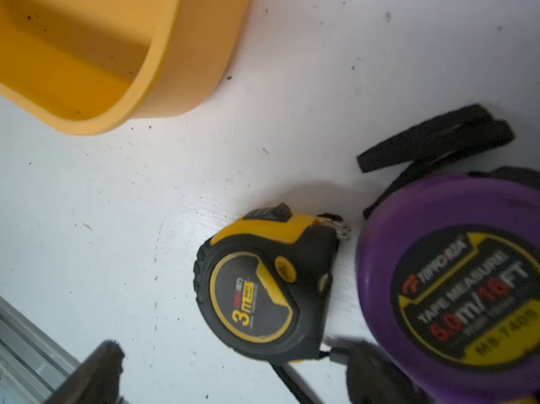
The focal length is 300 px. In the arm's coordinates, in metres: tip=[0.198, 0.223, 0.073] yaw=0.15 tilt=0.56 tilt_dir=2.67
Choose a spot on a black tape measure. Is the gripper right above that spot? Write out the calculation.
Black tape measure: pixel (262, 265)
Spot straight below the gripper: (263, 312)
Gap right in the image ~ 0.000 m
Gap up in the image ~ 0.017 m
Image right, in the arm's axes = (cos(yaw), sin(yaw)) = (cos(0.15), sin(0.15)) = (0.989, 0.149)
Image up, in the arm's axes = (-sin(yaw), cos(yaw)) = (-0.149, 0.989)
Move = gap right * image right + gap up * image up = 0.000 * (0.989, 0.149) + 0.017 * (-0.149, 0.989) = (-0.003, 0.017) m
Goal = tip + move = (0.198, 0.223) + (-0.003, 0.017) = (0.195, 0.240) m
Distance to move = sqrt((-0.003)**2 + 0.017**2) = 0.017 m
Lined up (within 0.02 m)? 0.017 < 0.02, so yes
